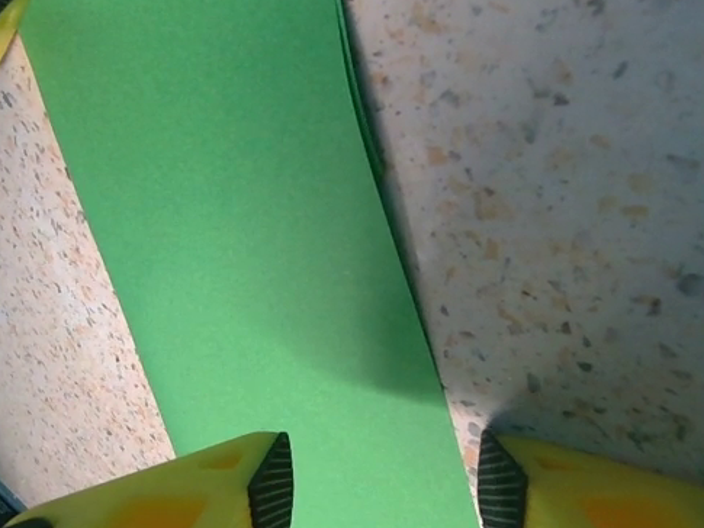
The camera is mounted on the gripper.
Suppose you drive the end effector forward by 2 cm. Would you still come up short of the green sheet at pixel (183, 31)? Yes.
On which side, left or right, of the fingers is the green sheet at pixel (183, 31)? left
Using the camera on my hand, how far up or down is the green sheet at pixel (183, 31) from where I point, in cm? 6.2 up
